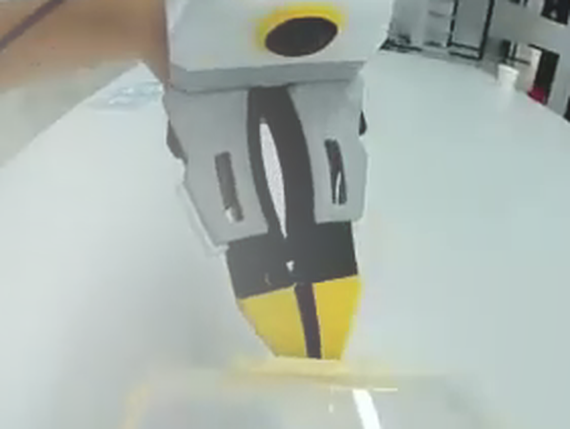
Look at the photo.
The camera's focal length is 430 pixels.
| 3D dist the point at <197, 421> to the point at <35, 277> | 0.19 m |
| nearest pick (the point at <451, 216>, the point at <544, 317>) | the point at <544, 317> |
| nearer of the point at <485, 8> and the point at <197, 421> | the point at <197, 421> |
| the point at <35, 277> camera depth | 0.30 m |
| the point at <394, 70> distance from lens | 1.22 m |
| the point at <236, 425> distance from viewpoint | 0.21 m |
